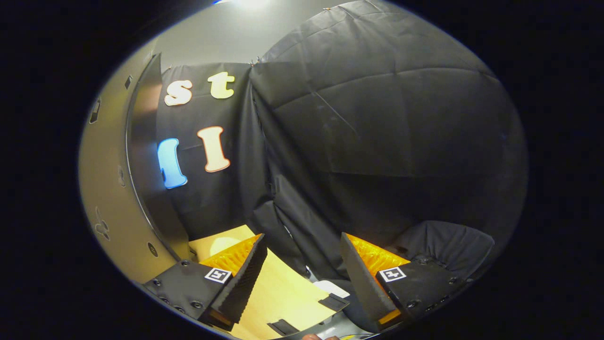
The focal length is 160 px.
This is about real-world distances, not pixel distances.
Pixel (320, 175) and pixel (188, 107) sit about 95 centimetres from each other.
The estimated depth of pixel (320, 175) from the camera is 71 centimetres.
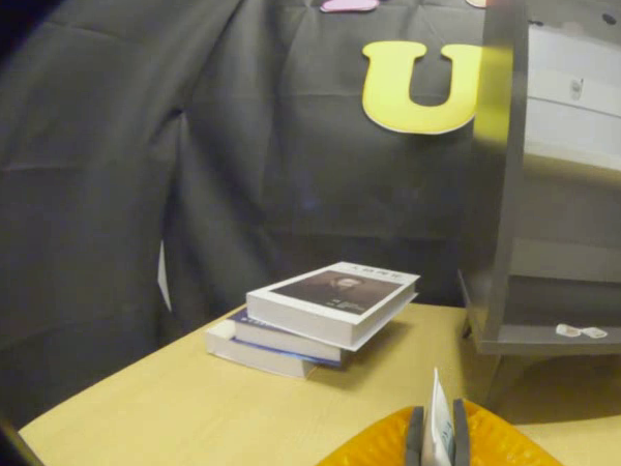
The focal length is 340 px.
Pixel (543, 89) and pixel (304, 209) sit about 60 centimetres from each other.
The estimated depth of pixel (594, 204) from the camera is 41 centimetres.
